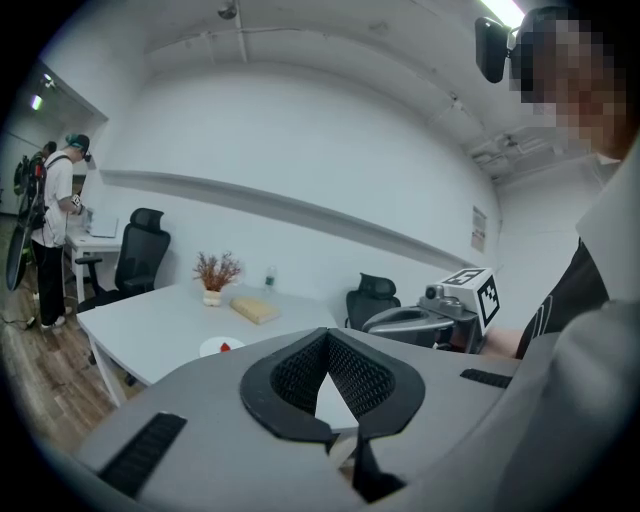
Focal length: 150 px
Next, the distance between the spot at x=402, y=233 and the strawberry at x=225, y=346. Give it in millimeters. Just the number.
1347

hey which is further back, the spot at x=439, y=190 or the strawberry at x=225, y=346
spot at x=439, y=190

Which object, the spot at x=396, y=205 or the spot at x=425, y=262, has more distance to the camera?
spot at x=425, y=262

